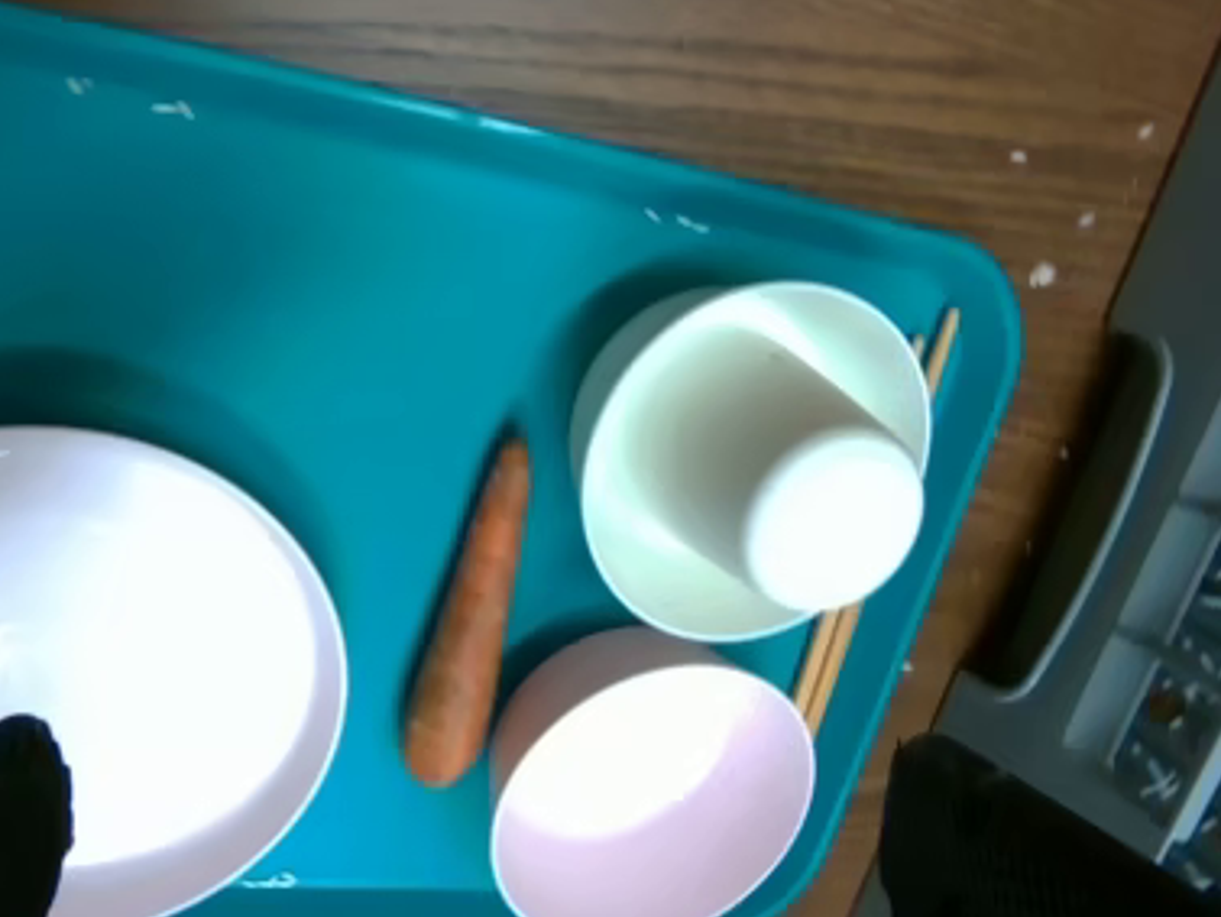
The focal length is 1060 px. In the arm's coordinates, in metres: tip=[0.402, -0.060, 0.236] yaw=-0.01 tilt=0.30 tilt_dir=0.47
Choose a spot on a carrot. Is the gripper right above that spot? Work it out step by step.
Carrot: pixel (458, 675)
Going straight down, the gripper lands at: (267, 266)
Error right in the image ≈ 0.055 m
Error up in the image ≈ -0.136 m
Image right, in the arm's axes = (cos(yaw), sin(yaw)) = (cos(-0.01), sin(-0.01)) = (1.000, -0.010)
Image up, in the arm's axes = (-sin(yaw), cos(yaw)) = (0.010, 1.000)
Move = error right · image right + error up · image up = 0.055 · (1.000, -0.010) + (-0.136) · (0.010, 1.000) = (0.054, -0.137) m
New position = tip + move = (0.402, -0.060) + (0.054, -0.137) = (0.456, -0.197) m
Distance to move = √(0.054² + (-0.137)²) = 0.147 m
Lined up (within 0.02 m)? 0.147 ≥ 0.02, so no
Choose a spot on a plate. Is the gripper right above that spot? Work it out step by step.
Plate: pixel (27, 571)
Going straight down, the gripper lands at: (267, 266)
Error right in the image ≈ -0.077 m
Error up in the image ≈ -0.091 m
Image right, in the arm's axes = (cos(yaw), sin(yaw)) = (cos(-0.01), sin(-0.01)) = (1.000, -0.010)
Image up, in the arm's axes = (-sin(yaw), cos(yaw)) = (0.010, 1.000)
Move = error right · image right + error up · image up = -0.077 · (1.000, -0.010) + (-0.091) · (0.010, 1.000) = (-0.078, -0.090) m
New position = tip + move = (0.402, -0.060) + (-0.078, -0.090) = (0.324, -0.150) m
Distance to move = √((-0.078)² + (-0.090)²) = 0.119 m
Lined up (within 0.02 m)? 0.119 ≥ 0.02, so no
